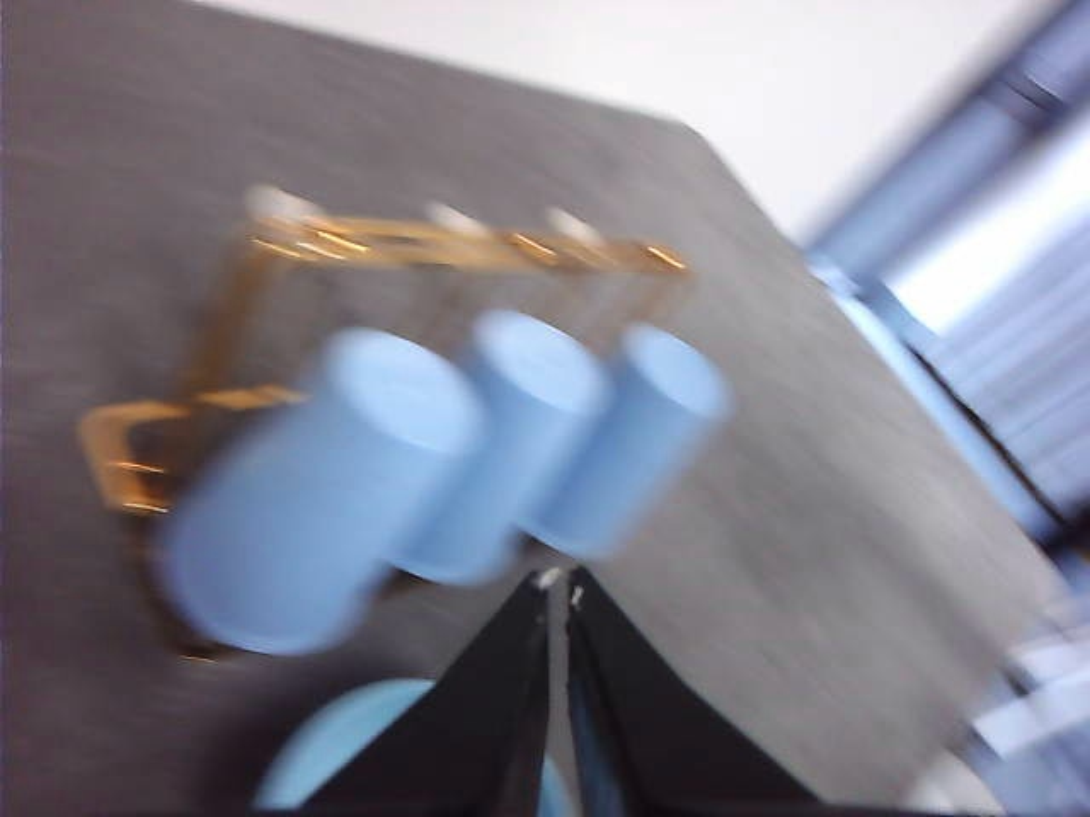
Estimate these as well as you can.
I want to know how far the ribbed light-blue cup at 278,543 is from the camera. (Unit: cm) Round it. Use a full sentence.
The ribbed light-blue cup at 278,543 sits 27 cm from the camera.
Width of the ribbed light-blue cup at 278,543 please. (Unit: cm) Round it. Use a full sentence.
A gripper closing on the ribbed light-blue cup at 278,543 needs an opening of about 7 cm.
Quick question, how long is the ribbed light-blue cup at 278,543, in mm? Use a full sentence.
Measured along its longest side, the ribbed light-blue cup at 278,543 is about 131 mm.
